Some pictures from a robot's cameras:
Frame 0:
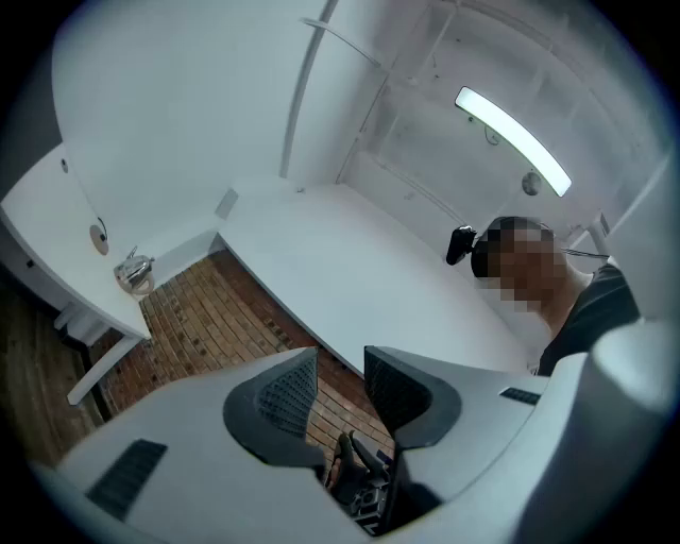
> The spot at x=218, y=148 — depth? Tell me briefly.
Estimated at 70.3 cm.
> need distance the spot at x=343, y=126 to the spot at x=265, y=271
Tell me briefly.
About 158.3 cm, straight-line.
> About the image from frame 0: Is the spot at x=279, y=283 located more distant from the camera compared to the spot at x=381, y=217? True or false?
False.
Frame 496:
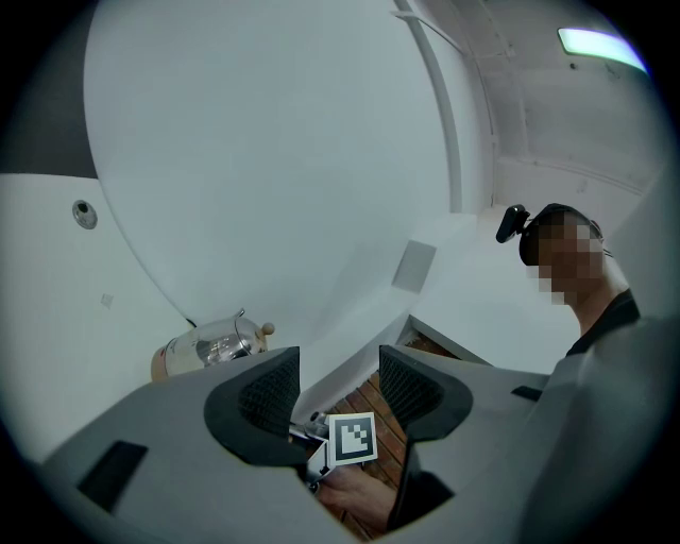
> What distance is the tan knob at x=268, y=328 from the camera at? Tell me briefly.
Somewhere near 27.2 cm.
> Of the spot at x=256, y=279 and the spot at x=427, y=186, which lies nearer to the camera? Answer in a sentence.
The nearer one is the spot at x=256, y=279.
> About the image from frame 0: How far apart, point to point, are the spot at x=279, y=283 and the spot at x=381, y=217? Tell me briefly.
Around 145.2 cm, point to point.
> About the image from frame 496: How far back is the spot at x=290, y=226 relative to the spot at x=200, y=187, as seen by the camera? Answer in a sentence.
Depth difference is 15.2 cm.
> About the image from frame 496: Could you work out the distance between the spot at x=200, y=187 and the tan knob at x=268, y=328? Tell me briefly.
Somewhere around 35.5 cm.
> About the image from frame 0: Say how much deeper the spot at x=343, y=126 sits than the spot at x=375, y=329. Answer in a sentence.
My estimate is 33.8 cm.
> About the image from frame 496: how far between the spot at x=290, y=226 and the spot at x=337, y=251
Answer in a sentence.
That's roughly 17.8 cm.
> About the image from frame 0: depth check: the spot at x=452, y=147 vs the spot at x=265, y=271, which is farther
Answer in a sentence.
The spot at x=452, y=147 sits farther back.
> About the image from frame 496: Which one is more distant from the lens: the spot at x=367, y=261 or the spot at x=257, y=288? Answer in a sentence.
The spot at x=367, y=261 lies farther out.
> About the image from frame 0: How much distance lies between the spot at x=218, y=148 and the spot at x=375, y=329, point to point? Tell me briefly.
Best guess: 152.0 cm.
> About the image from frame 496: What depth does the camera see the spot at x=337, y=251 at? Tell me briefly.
Around 53.6 cm.
